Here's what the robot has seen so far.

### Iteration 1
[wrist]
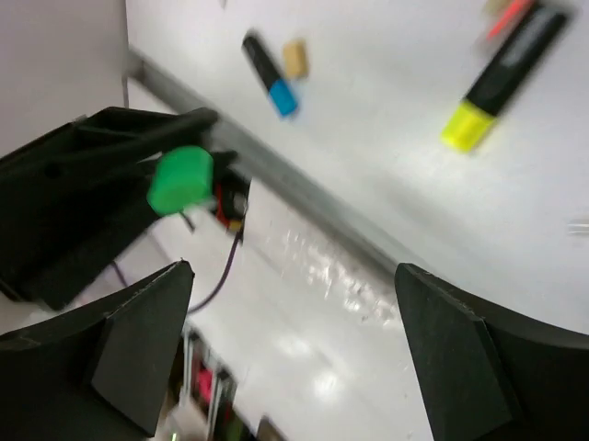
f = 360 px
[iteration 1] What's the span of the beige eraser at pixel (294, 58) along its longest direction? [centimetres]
about 3.8 centimetres


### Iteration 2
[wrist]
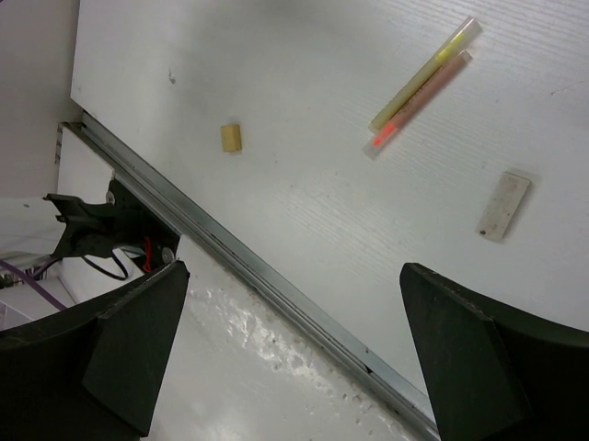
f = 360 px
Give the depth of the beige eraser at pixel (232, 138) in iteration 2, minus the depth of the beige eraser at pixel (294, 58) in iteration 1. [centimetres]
7.5 centimetres

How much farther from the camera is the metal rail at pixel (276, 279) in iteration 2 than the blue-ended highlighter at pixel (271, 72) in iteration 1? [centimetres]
6.4 centimetres

